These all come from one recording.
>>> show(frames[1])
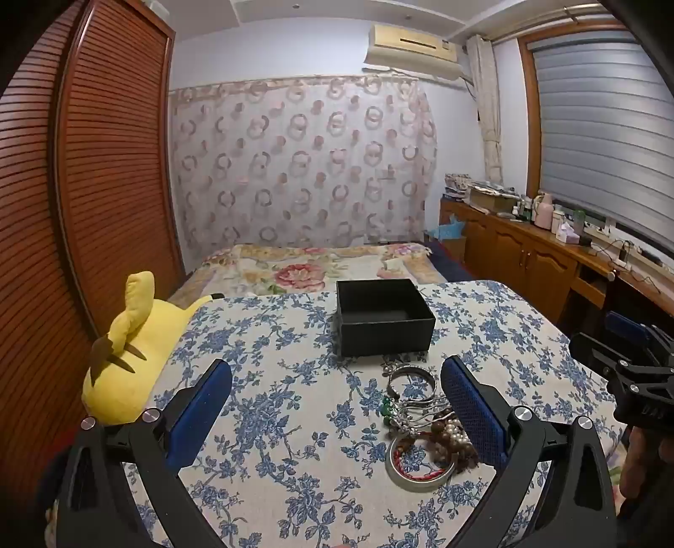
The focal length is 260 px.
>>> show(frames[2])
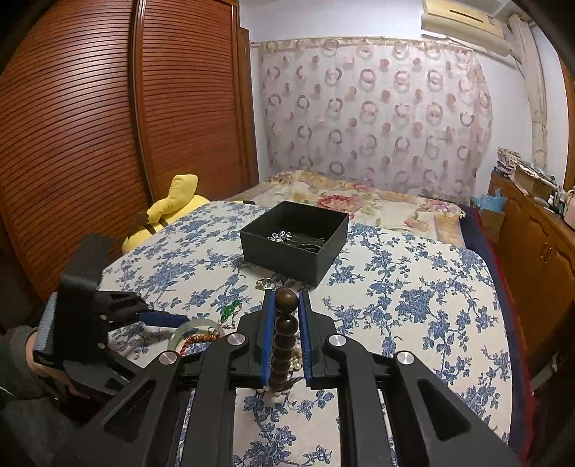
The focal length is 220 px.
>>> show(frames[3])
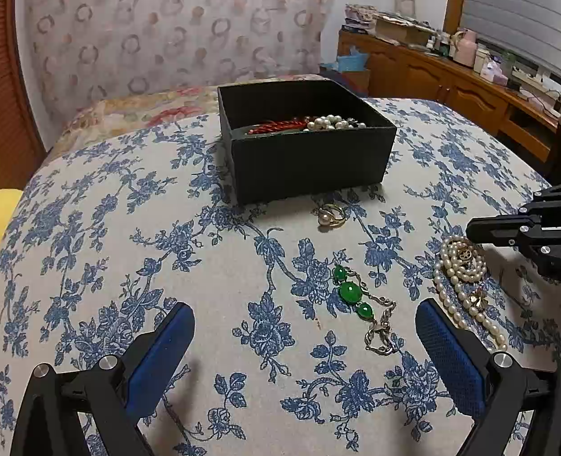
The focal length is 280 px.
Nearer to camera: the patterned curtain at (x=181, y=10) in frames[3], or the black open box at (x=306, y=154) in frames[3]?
The nearer one is the black open box.
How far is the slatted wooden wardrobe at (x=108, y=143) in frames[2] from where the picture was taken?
Around 2.0 feet.
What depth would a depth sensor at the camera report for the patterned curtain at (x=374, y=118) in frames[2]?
Close to 5.5 feet.
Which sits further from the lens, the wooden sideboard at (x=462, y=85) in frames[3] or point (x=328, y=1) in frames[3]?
My answer is point (x=328, y=1) in frames[3].
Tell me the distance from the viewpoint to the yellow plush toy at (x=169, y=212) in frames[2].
About 2.3 feet.
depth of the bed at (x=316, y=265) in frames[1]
The bed at (x=316, y=265) in frames[1] sits about 4.5 feet away.
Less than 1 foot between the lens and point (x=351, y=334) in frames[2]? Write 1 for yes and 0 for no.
1
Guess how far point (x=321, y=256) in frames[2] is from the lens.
Looks like 0.9 feet.
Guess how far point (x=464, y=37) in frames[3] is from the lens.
3.5 feet.
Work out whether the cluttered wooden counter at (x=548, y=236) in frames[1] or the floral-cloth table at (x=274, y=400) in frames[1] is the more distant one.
The cluttered wooden counter is further away.
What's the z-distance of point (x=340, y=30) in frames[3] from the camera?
Close to 5.9 feet.
